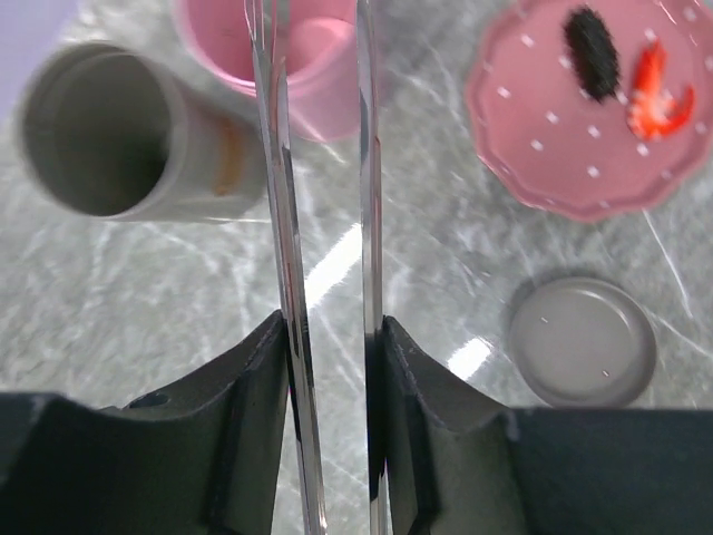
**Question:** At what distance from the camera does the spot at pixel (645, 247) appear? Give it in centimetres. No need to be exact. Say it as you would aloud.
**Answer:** Thirty-seven centimetres

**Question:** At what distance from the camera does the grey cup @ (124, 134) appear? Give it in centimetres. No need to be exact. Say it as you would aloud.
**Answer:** Thirty-three centimetres

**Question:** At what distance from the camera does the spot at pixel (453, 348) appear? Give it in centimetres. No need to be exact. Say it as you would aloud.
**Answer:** Thirty-nine centimetres

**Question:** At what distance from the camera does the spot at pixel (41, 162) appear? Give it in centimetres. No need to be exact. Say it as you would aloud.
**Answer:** Twenty-seven centimetres

